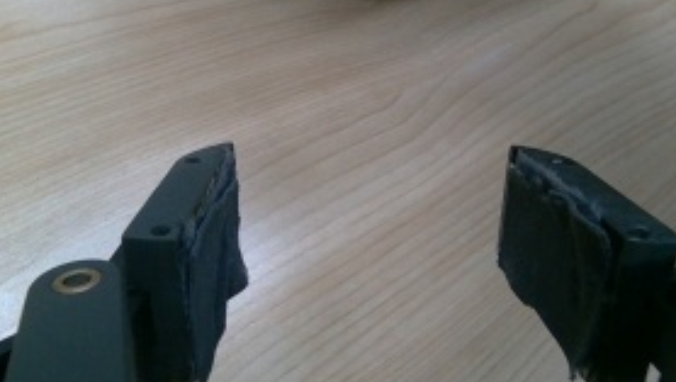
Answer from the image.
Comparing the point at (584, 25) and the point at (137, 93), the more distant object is the point at (584, 25).
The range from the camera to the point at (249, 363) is 18 cm.
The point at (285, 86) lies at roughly 23 cm from the camera.
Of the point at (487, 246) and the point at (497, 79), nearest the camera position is the point at (487, 246).
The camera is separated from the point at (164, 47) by 22 cm.
